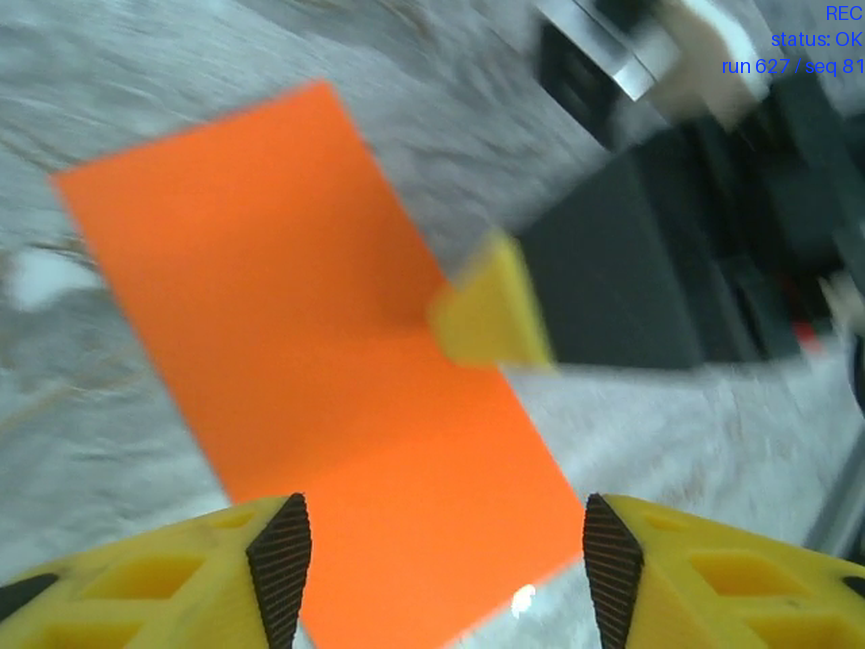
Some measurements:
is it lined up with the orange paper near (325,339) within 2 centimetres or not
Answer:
no
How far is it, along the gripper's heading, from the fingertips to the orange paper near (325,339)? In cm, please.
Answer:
That'd be 10 centimetres.
